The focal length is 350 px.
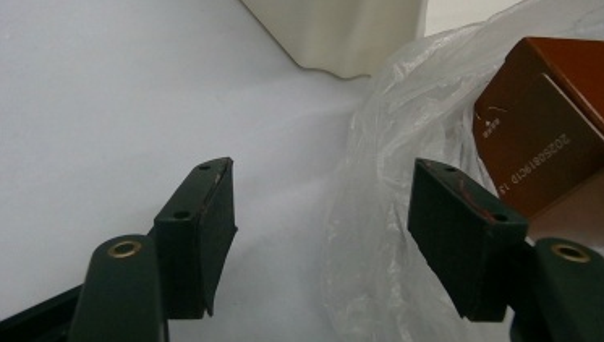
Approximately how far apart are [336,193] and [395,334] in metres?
0.06

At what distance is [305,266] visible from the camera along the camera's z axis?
0.12 meters

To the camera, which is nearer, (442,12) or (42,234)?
(42,234)

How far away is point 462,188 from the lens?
7.8 centimetres

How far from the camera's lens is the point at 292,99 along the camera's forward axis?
0.16m

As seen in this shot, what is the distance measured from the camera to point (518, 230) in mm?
64

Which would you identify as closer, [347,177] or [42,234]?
[42,234]

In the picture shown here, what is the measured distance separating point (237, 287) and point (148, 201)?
4.4 cm

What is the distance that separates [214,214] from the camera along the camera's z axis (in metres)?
0.08

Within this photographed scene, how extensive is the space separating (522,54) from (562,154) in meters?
0.03

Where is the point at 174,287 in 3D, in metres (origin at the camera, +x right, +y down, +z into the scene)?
(-0.025, 0.023, 0.068)

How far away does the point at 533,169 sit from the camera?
0.321 feet

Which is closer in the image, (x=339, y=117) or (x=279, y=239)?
(x=279, y=239)

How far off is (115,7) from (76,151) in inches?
3.99

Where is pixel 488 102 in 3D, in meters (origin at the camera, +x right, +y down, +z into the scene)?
(0.060, -0.022, 0.116)

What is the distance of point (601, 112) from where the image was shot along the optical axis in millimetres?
94

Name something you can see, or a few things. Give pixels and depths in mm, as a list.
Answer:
- box (543, 133): 95 mm
- bag (386, 214): 112 mm

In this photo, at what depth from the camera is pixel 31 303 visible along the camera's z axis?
0.317 feet
